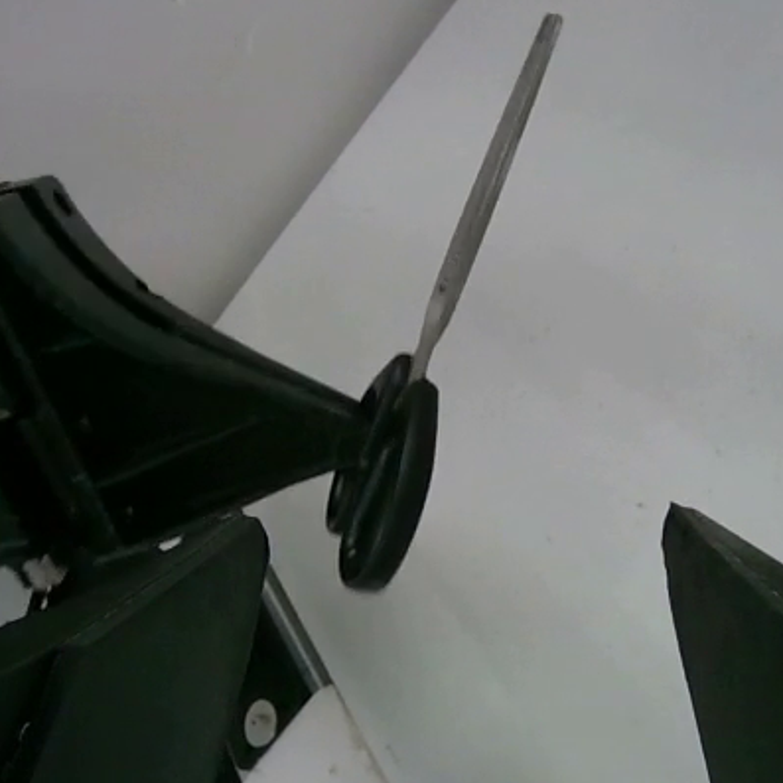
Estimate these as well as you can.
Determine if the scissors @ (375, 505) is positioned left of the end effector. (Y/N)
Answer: Y
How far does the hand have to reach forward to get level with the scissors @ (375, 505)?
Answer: 4.0 centimeters
